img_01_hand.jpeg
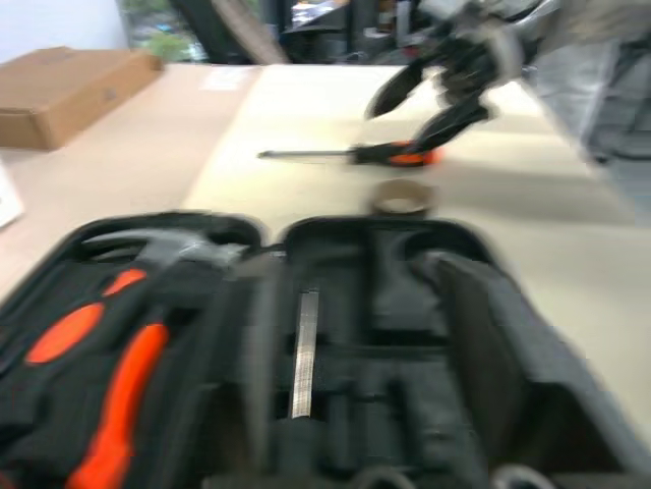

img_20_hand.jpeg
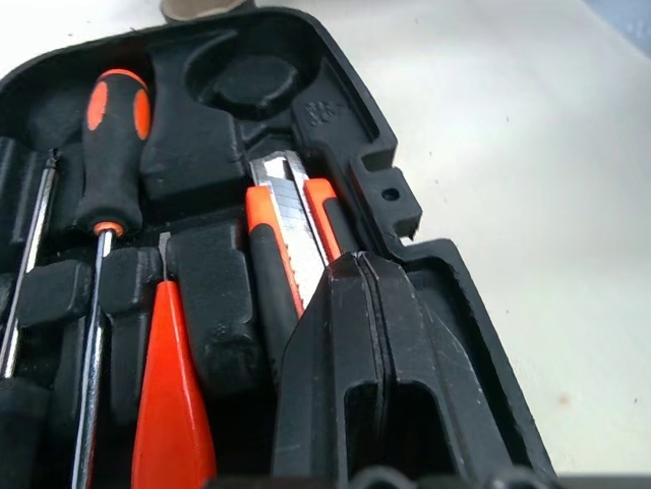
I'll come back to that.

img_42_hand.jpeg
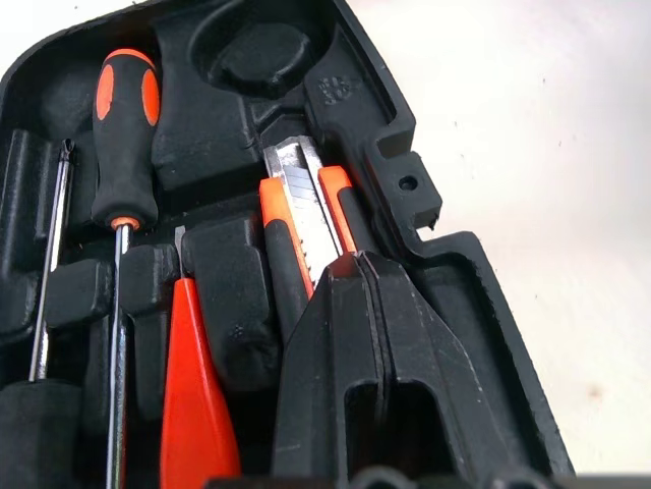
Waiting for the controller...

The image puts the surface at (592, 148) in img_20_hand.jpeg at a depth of 151mm.
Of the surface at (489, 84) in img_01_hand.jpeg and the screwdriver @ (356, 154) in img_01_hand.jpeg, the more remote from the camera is the screwdriver @ (356, 154) in img_01_hand.jpeg.
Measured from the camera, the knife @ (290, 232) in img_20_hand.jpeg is 118mm away.
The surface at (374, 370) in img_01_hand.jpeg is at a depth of 196mm.
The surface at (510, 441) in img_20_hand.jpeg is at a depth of 77mm.
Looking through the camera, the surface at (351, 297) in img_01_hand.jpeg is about 240mm away.
